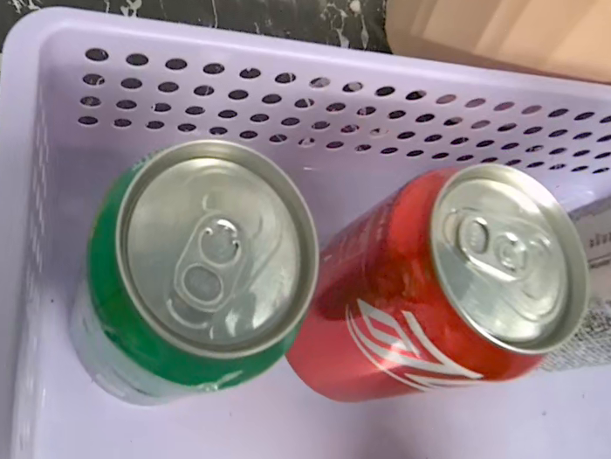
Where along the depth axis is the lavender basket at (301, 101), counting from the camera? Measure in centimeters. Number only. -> 24.6
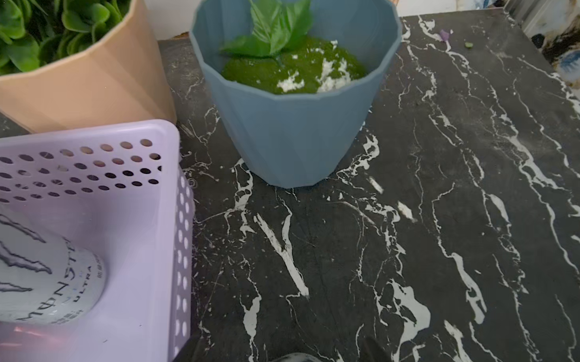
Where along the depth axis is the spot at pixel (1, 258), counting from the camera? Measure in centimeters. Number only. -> 13.4
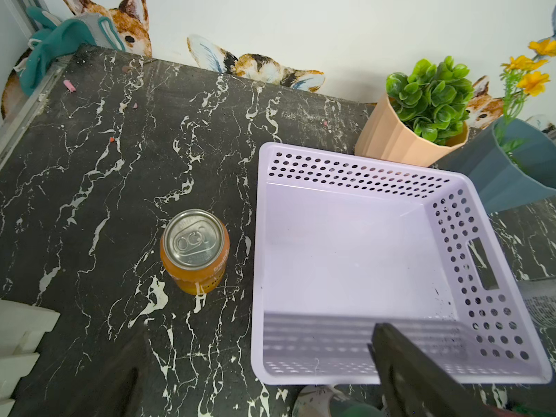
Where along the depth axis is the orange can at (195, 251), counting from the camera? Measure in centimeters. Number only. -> 20.3
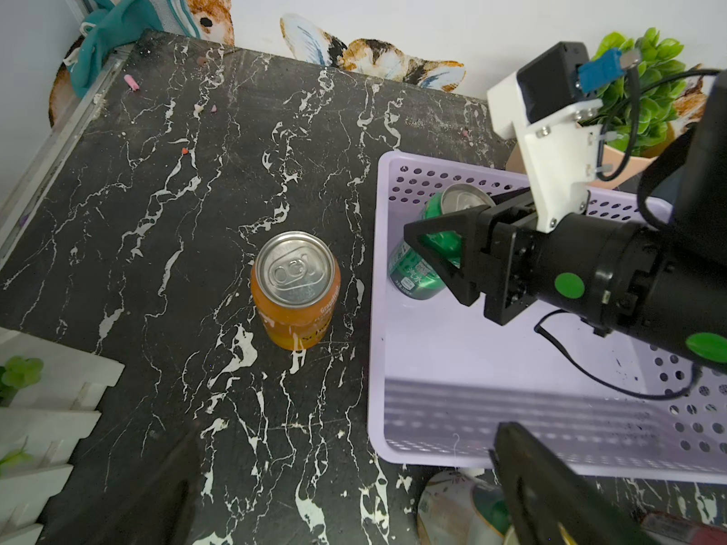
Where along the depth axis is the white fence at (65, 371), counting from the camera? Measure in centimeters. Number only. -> 21.0
